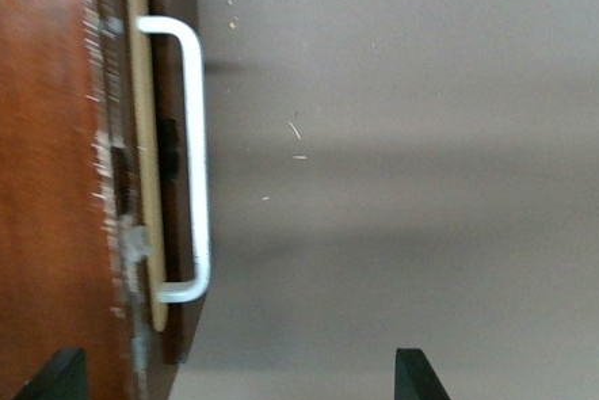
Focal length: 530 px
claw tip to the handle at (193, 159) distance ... 0.148 metres.
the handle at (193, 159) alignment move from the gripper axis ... Left 0.036 metres; up 0.053 metres.
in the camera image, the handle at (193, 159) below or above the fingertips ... Above.
